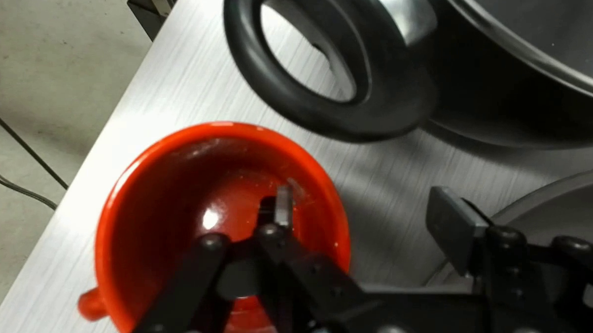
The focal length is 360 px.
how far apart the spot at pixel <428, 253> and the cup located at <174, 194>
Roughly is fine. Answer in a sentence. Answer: The segment joining the spot at pixel <428, 253> and the cup located at <174, 194> has a length of 0.15 m.
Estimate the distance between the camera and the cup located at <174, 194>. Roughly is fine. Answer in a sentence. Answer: Relative to the camera, the cup located at <174, 194> sits at a depth of 0.17 m.
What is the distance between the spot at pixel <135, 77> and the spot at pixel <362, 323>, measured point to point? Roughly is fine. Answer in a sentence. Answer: The actual distance between the spot at pixel <135, 77> and the spot at pixel <362, 323> is close to 0.19 m.
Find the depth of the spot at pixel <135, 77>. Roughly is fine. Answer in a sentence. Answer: From the lens, the spot at pixel <135, 77> is about 0.21 m away.
